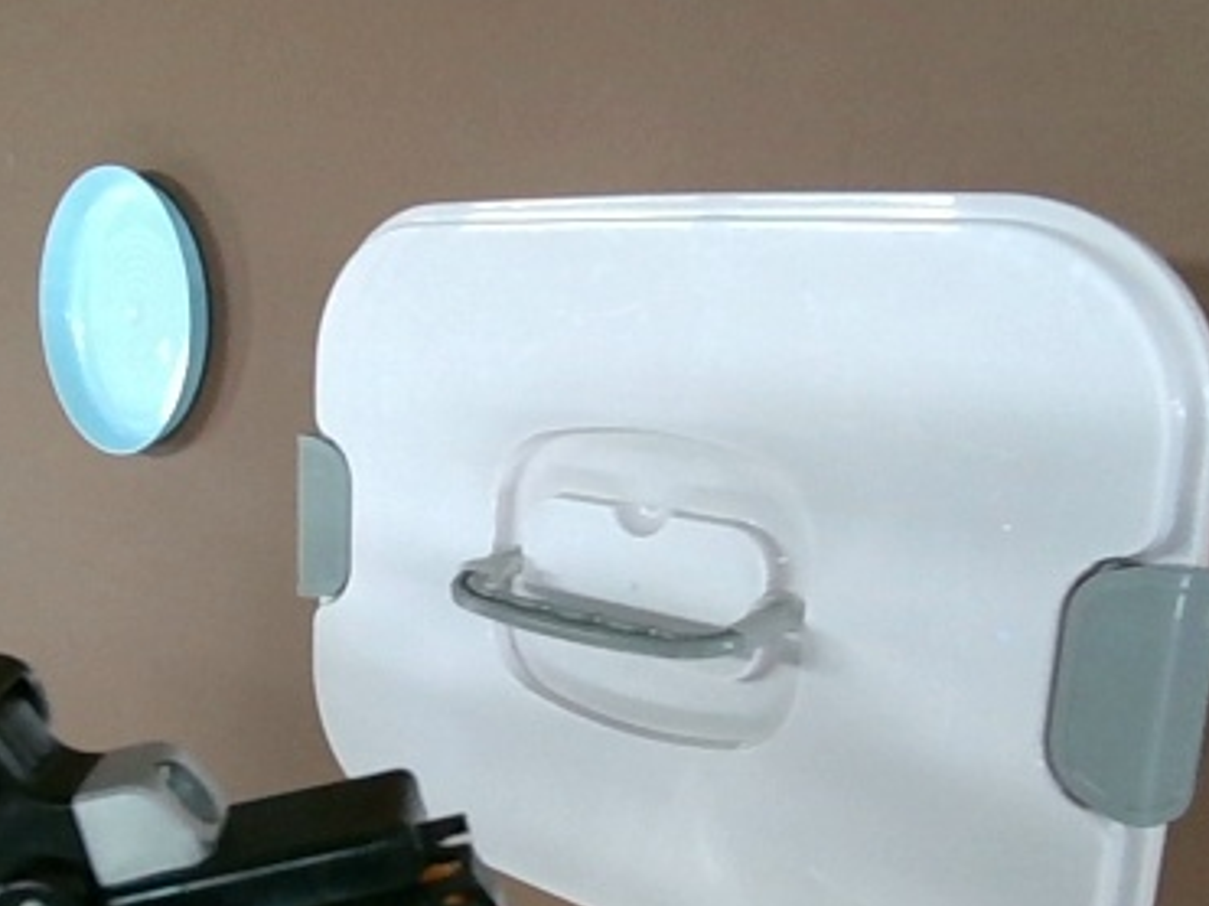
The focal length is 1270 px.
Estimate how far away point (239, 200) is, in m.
0.760
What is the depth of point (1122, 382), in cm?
30.2
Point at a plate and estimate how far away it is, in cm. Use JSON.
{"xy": [125, 285], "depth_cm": 83.2}
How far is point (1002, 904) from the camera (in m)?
0.341
